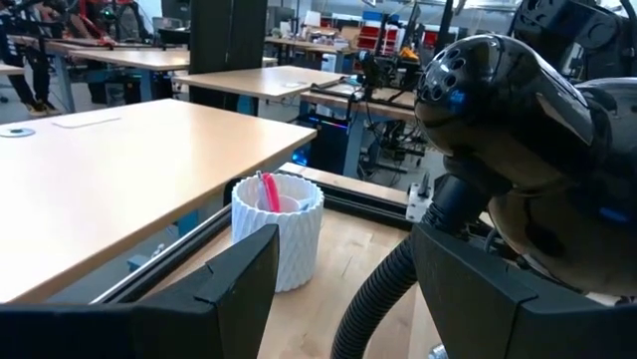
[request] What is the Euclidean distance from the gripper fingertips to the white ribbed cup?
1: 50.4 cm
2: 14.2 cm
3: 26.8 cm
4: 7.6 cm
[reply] 3
